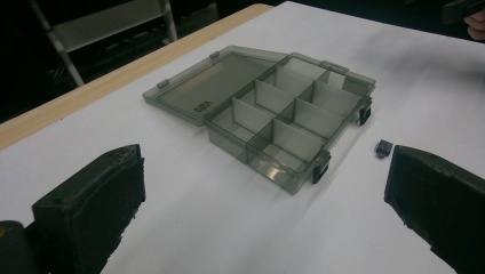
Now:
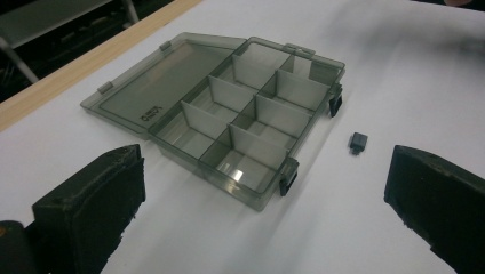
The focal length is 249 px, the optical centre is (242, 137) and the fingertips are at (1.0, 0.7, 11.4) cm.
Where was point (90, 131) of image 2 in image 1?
[149, 117]
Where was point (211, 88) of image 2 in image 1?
[255, 91]
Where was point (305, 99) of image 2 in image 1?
[338, 108]
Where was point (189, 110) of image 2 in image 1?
[237, 105]
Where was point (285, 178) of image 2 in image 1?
[319, 166]
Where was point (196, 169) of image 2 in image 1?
[241, 153]
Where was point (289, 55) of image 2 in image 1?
[326, 70]
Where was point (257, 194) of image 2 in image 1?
[296, 174]
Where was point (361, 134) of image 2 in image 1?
[387, 142]
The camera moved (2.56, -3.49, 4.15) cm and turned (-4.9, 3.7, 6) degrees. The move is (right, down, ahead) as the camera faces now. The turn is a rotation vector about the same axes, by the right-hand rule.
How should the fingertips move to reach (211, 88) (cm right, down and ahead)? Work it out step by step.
Same point in image 1: (255, 91)
Lens distortion: small
With the camera's turn undone = (255, 91) rotated by (4.9, -3.7, -6) degrees = (233, 68)
Shift in x = 233 - 211 = 22 px
Pixels from centre = 233 - 242 = -9 px
Depth = (focal length * move right - pixels from centre * move ahead) / shift = (249 * 2.56 - (-9) * 4.15) / 22 = (637.44 - (-37.35)) / 22 = 674.79 / 22 = 30.7 cm
Right of the camera = (x - centre x) * depth / focal length = (211 - 242) * 30.7 / 249 = -3.8 cm
Down from the camera = (y - centre y) * depth / focal length = (88 - 137) * 30.7 / 249 = -6.0 cm
Offset = (right, down, depth) - fingertips = (-3.8, -6.0, 30.7) - (1.0, 0.7, 11.4) = (-4.8, -6.7, 19.3) cm
Would closing now pinch that exact spot? no
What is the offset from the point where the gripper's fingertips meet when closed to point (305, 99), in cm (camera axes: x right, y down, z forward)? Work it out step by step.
Same point in image 1: (338, 108)
Lens distortion: small
With the camera's turn undone = (338, 108) rotated by (4.9, -3.7, -6) degrees = (317, 78)
Shift in y = 78 - 99 = -21 px
Pixels from centre = 78 - 137 = -59 px
Depth = (focal length * move down - pixels from centre * move ahead) / shift = (249 * (-3.49) - (-59) * 4.15) / (-21) = (-869.01 - (-244.85)) / (-21) = -624.16 / (-21) = 29.7 cm
Right of the camera = (x - centre x) * depth / focal length = (305 - 242) * 29.7 / 249 = 7.5 cm
Down from the camera = (y - centre y) * depth / focal length = (99 - 137) * 29.7 / 249 = -4.5 cm
Offset = (right, down, depth) - fingertips = (7.5, -4.5, 29.7) - (1.0, 0.7, 11.4) = (6.5, -5.2, 18.3) cm
Would closing now pinch that exact spot? no
